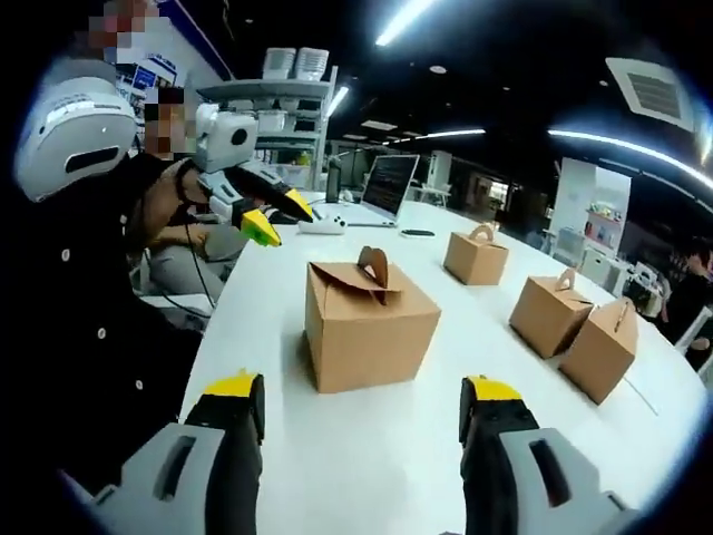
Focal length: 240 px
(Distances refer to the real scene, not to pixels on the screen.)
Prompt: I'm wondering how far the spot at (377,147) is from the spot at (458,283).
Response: 611.9 cm

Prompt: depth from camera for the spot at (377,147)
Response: Roughly 562.3 cm.

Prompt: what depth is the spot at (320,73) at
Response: That's 177.3 cm.

